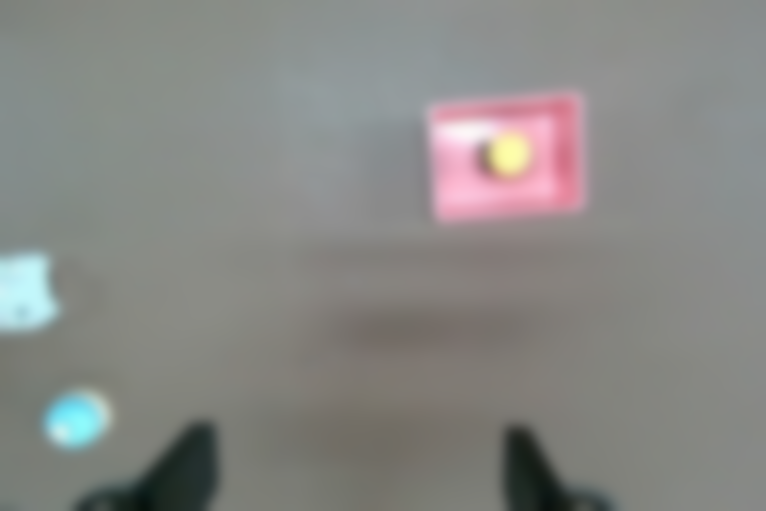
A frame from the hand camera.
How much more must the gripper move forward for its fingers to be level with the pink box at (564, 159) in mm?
360 millimeters.
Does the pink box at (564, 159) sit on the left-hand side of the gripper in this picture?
No.
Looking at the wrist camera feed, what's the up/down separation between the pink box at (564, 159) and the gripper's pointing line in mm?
124 millimeters up.
